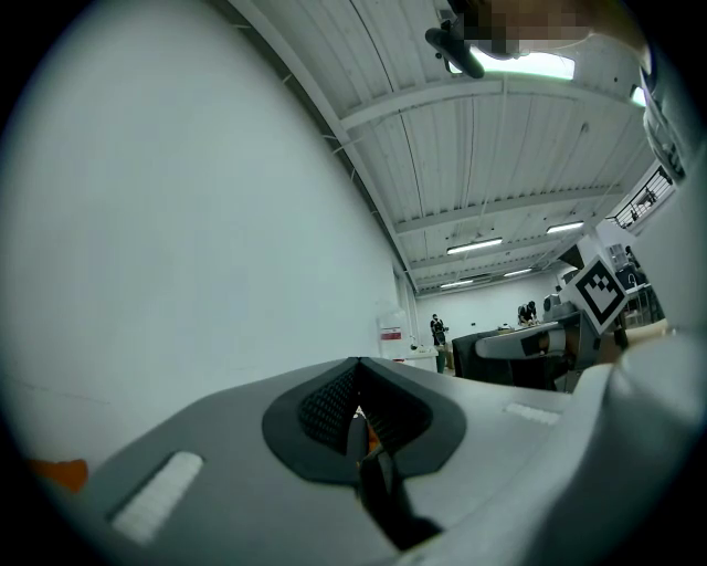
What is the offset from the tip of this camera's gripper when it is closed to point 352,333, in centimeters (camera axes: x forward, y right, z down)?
(87.5, -2.6, 26.4)

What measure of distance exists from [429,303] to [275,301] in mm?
5361

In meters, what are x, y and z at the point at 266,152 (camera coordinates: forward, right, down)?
(0.566, -0.384, -0.557)

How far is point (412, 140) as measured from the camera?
1.31 m

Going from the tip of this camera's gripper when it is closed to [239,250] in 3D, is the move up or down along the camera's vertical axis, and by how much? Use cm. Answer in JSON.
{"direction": "up", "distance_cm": 14.3}

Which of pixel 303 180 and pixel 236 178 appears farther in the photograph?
pixel 303 180

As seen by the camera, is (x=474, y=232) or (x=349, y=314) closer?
(x=349, y=314)

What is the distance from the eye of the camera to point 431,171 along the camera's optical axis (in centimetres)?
165.3

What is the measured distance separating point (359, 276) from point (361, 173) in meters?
1.07

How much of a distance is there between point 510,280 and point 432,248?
3.57 m

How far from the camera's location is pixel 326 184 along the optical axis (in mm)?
1050

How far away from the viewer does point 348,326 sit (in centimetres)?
95.5

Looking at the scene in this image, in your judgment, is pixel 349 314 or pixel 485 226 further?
pixel 485 226

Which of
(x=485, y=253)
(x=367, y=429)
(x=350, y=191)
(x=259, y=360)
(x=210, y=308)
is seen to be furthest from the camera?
(x=485, y=253)

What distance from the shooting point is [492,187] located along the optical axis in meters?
1.76

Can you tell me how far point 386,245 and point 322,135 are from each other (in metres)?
1.78

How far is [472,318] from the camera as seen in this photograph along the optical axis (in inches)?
180.88

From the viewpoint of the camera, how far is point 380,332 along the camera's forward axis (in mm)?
1367

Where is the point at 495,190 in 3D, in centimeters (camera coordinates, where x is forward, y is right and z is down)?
(181.0, 199.5, -129.3)

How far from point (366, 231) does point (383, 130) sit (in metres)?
1.00

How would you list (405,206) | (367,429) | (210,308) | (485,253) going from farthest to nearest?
(485,253) → (405,206) → (367,429) → (210,308)

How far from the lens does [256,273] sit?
1.564ft

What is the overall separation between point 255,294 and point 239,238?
17.7 centimetres

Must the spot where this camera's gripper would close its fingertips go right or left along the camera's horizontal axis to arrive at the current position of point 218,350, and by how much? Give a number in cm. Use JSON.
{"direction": "left", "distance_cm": 33.9}

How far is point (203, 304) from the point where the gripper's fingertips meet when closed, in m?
0.42

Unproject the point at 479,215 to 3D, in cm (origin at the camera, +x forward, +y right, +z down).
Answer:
(206.9, 184.8, -98.3)

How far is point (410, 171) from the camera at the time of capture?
166.8 cm
